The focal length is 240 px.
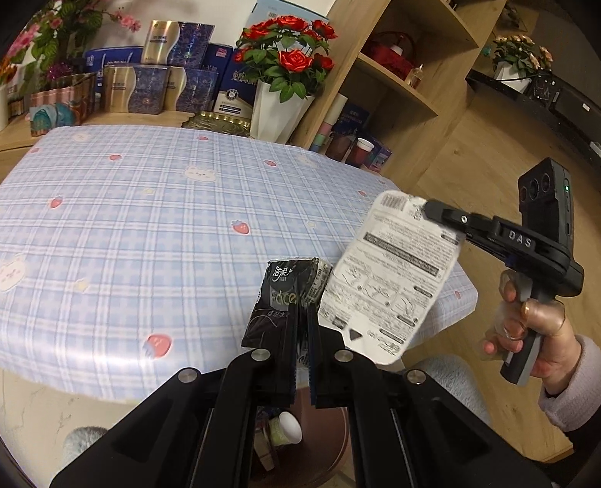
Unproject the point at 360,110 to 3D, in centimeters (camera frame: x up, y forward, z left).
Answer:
(58.5, 89.4, -26.0)

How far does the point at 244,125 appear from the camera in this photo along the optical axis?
2.389 feet

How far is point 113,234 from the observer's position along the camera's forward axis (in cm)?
23.5

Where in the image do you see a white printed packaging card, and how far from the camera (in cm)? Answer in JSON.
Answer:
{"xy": [394, 277], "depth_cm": 21.5}

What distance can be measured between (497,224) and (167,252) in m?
0.342

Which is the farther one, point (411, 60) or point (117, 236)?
point (411, 60)

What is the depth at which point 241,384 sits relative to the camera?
6.0 centimetres

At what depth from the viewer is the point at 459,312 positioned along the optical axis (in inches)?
18.02

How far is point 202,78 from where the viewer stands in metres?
0.579

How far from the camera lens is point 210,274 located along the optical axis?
0.872 ft

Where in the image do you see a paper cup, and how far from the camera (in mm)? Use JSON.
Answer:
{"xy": [288, 431], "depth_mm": 402}

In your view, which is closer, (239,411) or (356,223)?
(239,411)

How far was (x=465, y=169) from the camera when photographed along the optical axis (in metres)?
0.701

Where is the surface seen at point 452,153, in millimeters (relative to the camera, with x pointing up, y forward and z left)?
(360, 744, -601)

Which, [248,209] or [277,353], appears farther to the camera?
[248,209]

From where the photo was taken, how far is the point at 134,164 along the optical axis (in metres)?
0.339

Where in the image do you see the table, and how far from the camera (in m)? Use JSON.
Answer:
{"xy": [148, 207], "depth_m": 0.291}

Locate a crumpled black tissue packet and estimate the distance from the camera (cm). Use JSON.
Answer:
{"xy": [283, 295], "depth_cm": 13.3}

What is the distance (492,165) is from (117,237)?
40.37 inches

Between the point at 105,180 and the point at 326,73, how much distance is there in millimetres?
633

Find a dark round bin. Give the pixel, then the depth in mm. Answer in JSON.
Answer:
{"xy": [333, 434], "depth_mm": 345}

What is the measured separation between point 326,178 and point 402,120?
0.545 meters
